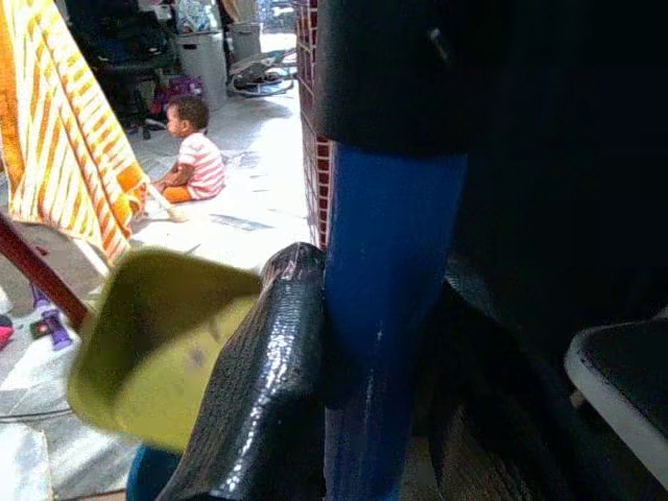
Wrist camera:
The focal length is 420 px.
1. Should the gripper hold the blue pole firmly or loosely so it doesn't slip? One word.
Firmly
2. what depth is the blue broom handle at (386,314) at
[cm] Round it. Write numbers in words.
Seven centimetres.
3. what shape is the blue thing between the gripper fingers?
long, straight cylinder
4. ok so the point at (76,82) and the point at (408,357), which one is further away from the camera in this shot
The point at (76,82).
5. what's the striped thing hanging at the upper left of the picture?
It's an orange, yellow and white striped cloth that looks like a towel.
